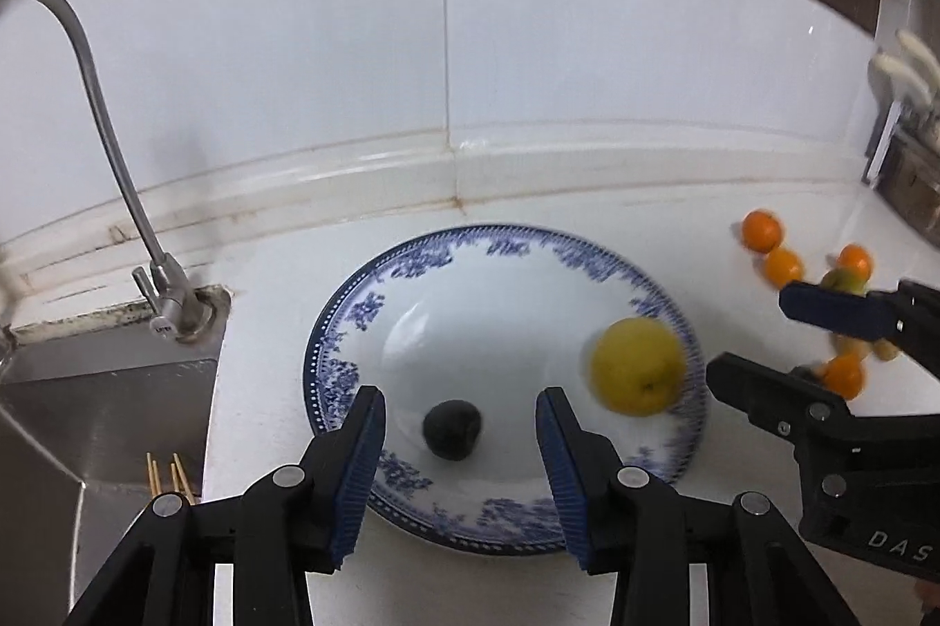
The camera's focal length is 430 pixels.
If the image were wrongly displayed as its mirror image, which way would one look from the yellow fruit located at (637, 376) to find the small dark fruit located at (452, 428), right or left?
right
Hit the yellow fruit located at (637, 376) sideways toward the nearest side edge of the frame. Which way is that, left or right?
right
